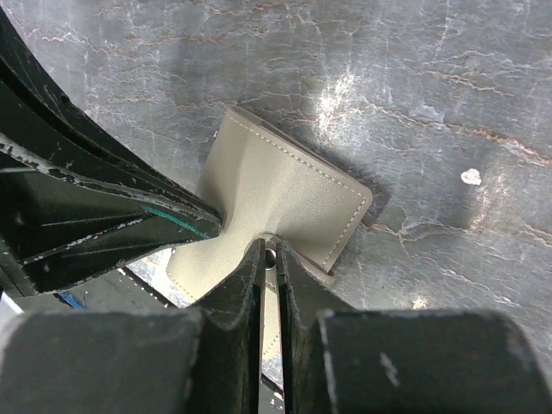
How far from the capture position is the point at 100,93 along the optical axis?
0.694 feet

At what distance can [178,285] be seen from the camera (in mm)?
193

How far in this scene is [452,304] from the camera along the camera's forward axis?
0.143m

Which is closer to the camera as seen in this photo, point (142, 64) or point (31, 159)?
point (31, 159)

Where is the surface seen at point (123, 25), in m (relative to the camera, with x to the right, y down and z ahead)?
(-0.086, -0.105, 0.192)

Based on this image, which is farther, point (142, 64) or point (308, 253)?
point (142, 64)

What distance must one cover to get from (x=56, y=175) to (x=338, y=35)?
0.119m

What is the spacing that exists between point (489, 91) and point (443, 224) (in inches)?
2.06

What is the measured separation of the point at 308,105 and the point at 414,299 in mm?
99

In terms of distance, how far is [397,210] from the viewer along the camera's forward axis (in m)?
0.145

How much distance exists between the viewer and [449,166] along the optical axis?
0.132 meters

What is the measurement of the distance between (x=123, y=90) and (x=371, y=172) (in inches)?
6.07

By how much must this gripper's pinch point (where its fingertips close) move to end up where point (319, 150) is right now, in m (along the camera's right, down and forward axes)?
(0.023, -0.044, 0.006)

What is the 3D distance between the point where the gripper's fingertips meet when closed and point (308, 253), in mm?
18

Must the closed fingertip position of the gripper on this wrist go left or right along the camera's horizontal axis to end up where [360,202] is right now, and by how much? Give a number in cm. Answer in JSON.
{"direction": "right", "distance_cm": 3.8}

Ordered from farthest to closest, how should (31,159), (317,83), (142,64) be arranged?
(142,64) > (317,83) > (31,159)

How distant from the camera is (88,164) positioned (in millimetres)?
113

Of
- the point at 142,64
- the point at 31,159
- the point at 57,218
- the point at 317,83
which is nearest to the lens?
the point at 31,159

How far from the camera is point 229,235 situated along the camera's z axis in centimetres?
16.9

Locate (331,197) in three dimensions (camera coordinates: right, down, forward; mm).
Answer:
(24, -5, 143)

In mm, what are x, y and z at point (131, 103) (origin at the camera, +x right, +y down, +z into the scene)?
(-86, -62, 201)

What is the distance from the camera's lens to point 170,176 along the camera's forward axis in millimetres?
199

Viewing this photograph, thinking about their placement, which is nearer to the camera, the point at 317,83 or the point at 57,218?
the point at 57,218

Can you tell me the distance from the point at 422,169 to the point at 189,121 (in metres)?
0.121

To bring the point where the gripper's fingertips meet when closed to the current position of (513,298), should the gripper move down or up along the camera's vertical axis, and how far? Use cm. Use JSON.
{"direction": "down", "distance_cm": 1.8}

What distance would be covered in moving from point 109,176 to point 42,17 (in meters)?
0.180

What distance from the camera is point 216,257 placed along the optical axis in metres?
0.176
